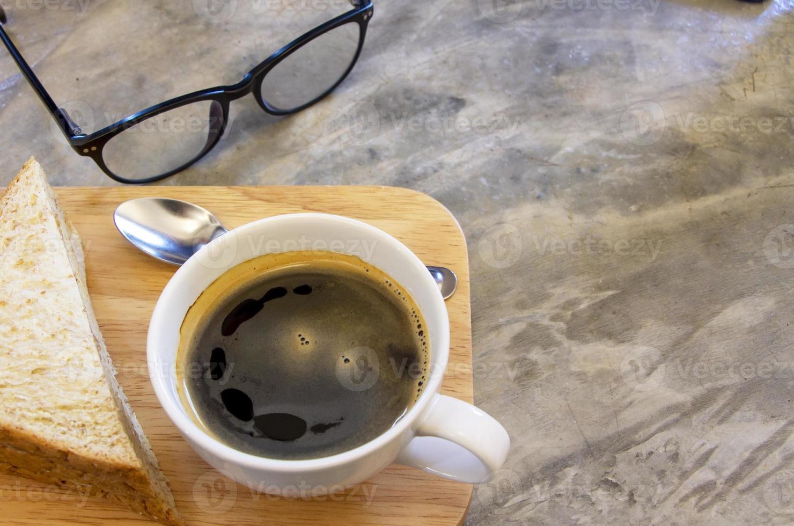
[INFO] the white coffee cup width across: 8.4cm
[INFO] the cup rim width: 8.5cm
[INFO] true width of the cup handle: 2.9cm
